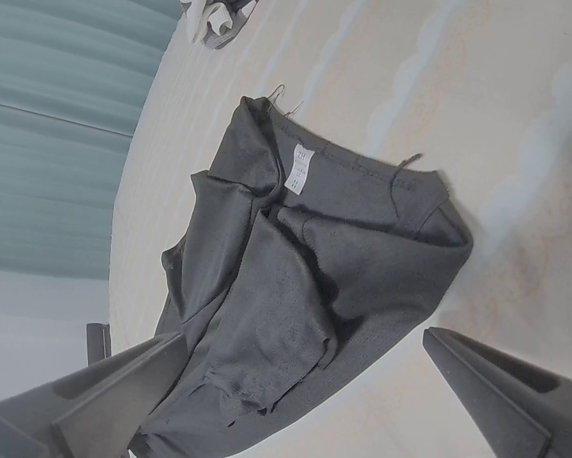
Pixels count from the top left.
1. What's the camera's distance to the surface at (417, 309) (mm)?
102 mm
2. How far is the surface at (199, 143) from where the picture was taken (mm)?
337 mm
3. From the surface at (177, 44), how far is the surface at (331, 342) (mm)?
1001 mm
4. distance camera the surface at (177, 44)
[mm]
735 mm
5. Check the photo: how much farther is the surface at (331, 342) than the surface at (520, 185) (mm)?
51 mm
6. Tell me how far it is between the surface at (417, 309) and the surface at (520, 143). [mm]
80 mm
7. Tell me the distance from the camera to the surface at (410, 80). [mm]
114 mm
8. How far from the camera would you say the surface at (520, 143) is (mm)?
75 mm
